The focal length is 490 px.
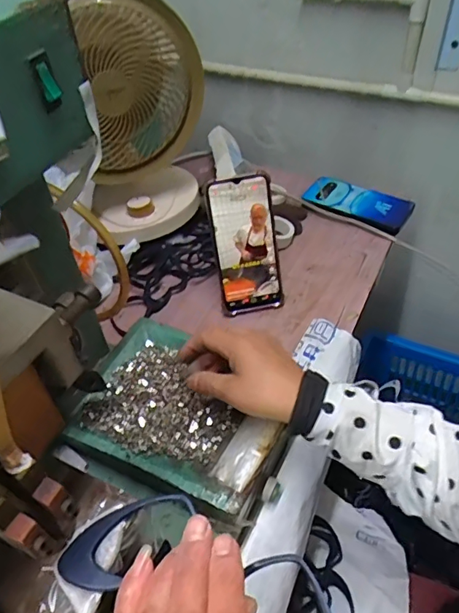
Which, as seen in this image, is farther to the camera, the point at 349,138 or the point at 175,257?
the point at 349,138

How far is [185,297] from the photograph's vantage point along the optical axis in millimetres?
661

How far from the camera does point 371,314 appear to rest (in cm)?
136.5

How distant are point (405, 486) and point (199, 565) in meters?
0.215

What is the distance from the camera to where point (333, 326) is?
602mm

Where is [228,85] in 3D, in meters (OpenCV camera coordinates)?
(-0.002, -0.461, 1.022)

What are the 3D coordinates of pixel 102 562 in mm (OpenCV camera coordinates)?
(-67, 135, 258)

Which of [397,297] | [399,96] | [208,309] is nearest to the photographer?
[208,309]

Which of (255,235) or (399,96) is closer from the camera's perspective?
(255,235)

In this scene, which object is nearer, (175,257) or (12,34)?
(12,34)

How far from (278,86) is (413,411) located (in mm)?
771

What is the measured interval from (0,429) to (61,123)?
0.623 feet

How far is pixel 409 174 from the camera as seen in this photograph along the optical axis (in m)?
0.990

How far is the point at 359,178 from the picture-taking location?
3.600ft

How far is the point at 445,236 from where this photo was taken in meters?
1.077

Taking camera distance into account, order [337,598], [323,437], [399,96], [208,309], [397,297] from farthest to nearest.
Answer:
[397,297], [399,96], [208,309], [337,598], [323,437]

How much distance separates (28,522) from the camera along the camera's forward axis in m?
0.210

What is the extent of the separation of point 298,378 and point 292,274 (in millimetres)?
290

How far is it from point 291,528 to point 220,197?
0.360 meters

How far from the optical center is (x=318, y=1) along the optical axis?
0.785 metres

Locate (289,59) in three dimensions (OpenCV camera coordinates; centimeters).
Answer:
(12.1, -49.9, 99.0)

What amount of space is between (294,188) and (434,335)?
707 mm

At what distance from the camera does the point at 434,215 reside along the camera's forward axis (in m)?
1.050
